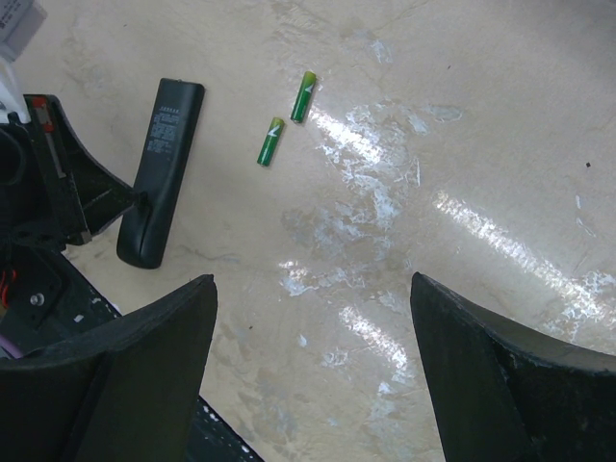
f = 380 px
> Out of the point at (490, 212) and the point at (252, 66), which one is the farther away?
the point at (252, 66)
> Where along the depth axis is the point at (537, 178), counting from the camera?
27.7 cm
> How far off is the point at (313, 440) from whoever took this picture?
31.9 cm
> Give the depth of the point at (439, 231) relative to the camera.
29.6 cm
> Is the point at (208, 232) nearer the camera than the point at (526, 192), or is it the reverse?
the point at (526, 192)
> I need the actual distance from the point at (526, 192) to the point at (490, 212), not the on-screen one.
2.8 cm
